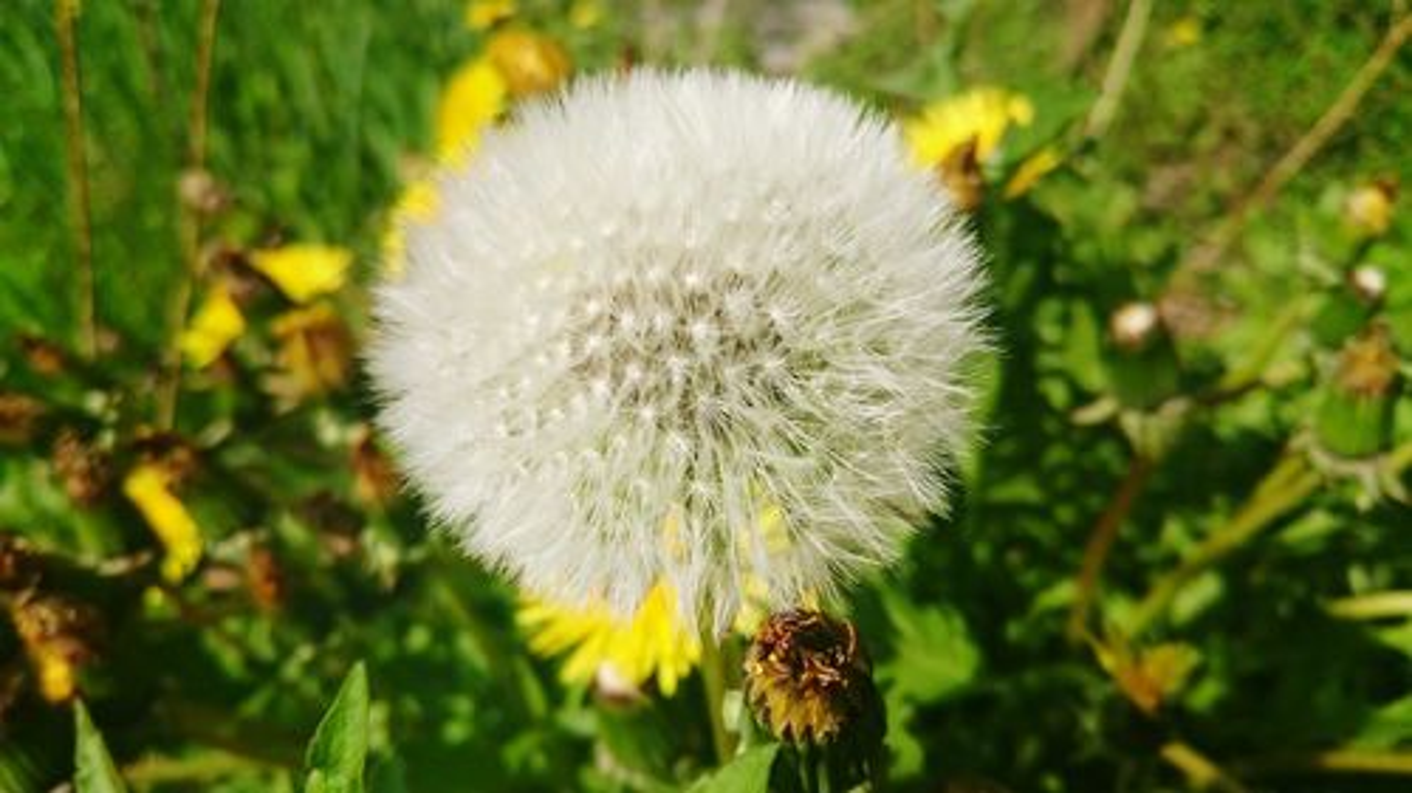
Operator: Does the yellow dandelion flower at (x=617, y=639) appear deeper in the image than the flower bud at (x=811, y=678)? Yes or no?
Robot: Yes.
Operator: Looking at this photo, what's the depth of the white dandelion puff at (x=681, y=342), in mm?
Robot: About 175mm.
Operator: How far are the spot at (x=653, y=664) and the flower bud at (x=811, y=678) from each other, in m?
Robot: About 0.045m.
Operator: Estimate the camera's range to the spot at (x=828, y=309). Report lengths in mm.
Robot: About 174mm.
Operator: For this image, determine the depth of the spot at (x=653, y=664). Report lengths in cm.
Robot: About 21.2cm.
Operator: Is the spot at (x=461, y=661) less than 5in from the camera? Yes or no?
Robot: No.
